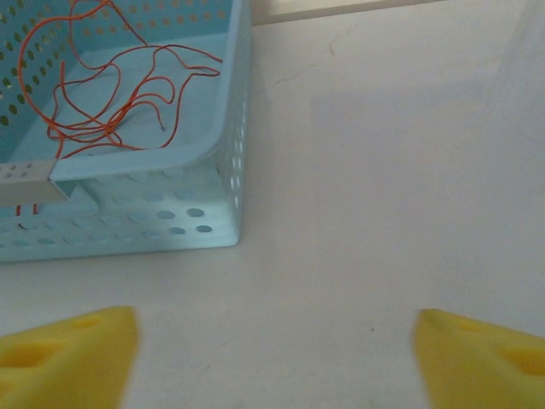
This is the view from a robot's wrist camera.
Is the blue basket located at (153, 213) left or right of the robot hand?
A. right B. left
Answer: B.
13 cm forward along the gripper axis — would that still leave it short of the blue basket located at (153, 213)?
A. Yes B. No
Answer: B.
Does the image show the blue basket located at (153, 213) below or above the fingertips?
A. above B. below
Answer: A.
